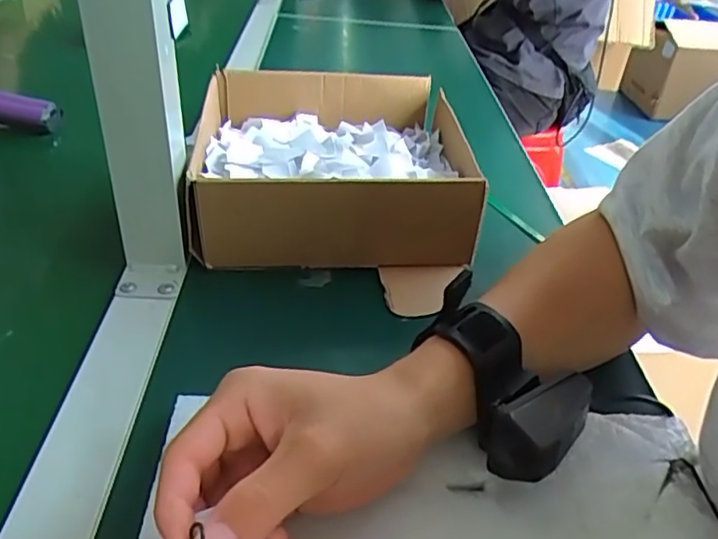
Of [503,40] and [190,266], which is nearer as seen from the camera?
[190,266]

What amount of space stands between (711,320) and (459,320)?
16.1 centimetres

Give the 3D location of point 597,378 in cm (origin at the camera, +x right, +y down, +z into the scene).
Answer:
(14.2, 6.5, 36.9)

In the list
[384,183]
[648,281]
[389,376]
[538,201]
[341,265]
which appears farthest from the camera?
[538,201]

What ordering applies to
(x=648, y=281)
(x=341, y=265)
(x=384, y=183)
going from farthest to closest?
(x=341, y=265)
(x=384, y=183)
(x=648, y=281)

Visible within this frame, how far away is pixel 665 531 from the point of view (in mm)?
288

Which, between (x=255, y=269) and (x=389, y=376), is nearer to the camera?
(x=389, y=376)

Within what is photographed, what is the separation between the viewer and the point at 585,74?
4.554ft

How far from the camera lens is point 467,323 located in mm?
310

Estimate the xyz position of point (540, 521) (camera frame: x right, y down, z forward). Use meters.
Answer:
(0.084, 0.117, 0.287)

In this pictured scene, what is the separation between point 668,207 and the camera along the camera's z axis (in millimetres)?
322

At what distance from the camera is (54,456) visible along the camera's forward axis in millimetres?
301

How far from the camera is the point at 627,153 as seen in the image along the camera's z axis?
2.691 m

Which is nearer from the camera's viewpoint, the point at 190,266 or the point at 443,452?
the point at 443,452

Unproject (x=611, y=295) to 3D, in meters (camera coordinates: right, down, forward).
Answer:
(0.147, 0.015, 0.361)

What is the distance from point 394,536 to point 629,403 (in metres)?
0.163

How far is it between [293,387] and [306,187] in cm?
17.2

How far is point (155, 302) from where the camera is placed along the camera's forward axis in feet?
1.323

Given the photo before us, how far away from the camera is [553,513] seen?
0.291 metres

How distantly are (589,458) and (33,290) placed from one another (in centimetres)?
42.7

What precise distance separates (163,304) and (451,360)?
8.08 inches

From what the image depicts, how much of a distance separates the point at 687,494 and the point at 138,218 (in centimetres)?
35.8

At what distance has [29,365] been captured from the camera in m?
0.509
